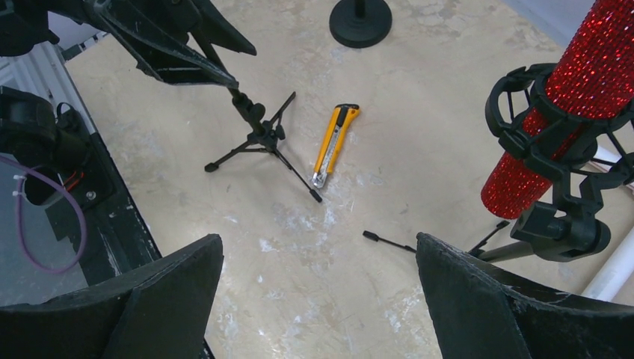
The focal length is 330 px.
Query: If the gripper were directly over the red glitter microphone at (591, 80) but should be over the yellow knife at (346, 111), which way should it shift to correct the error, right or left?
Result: left
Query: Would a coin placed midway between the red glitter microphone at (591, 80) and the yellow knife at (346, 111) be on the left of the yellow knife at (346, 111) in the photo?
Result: no
